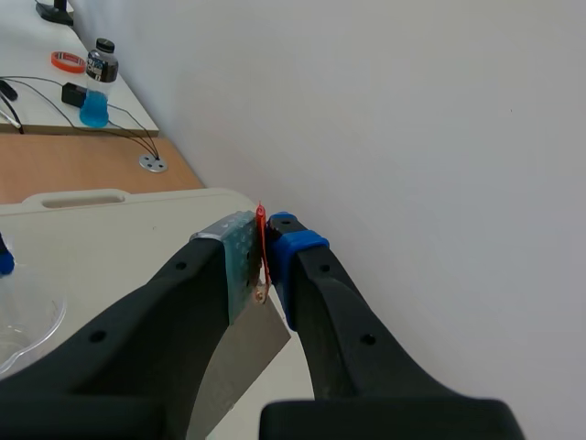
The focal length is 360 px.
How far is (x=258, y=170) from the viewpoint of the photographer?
32.65 inches

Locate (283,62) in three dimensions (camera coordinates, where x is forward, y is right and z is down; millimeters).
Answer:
(728, -31, -315)

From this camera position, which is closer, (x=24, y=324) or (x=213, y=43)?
(x=24, y=324)

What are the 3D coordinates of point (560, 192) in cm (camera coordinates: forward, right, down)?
(45.5, 33.8, -3.3)

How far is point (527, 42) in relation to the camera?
0.45m

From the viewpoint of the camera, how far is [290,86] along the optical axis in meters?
0.73

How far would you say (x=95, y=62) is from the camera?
83.6cm

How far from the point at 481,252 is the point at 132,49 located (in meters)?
1.17

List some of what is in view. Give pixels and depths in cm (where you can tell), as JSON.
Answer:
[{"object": "small bottle", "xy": [96, 82], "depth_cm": 88.0}, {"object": "red ring", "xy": [64, 61]}, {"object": "thin orange handle", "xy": [261, 221], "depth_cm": 12.5}]

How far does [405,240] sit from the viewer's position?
24.09 inches

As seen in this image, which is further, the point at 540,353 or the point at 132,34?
the point at 132,34

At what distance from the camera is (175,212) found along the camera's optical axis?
55.6 cm

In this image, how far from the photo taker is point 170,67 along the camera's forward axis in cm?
100.4

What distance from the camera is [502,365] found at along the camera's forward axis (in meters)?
0.53

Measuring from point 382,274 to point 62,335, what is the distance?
48.9 centimetres

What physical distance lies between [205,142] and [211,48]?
0.761 ft

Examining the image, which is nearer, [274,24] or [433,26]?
[433,26]

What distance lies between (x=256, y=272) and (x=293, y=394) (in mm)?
358
